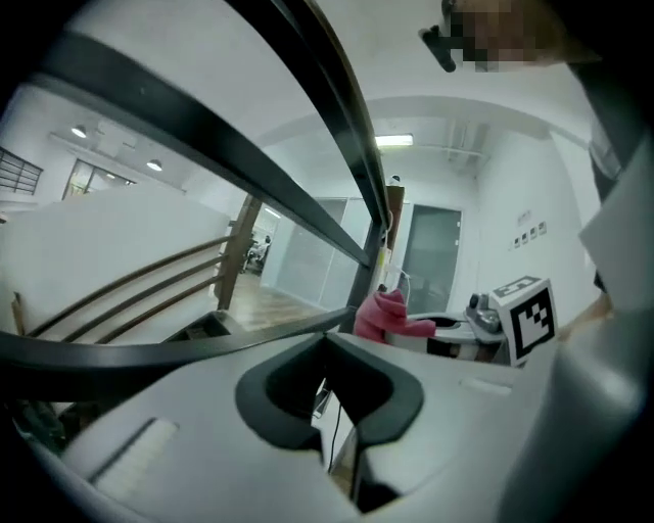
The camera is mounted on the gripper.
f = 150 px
- lens-to-pixel (x=439, y=188) distance (meters): 2.15
- distance camera to pixel (x=401, y=256) (meters): 2.31
- depth at pixel (x=213, y=269) (meters): 1.24
- camera range to pixel (x=224, y=185) (meters): 2.30
- measured depth of pixel (x=341, y=215) (meters): 2.92
- camera-to-pixel (x=199, y=325) distance (meters): 1.08
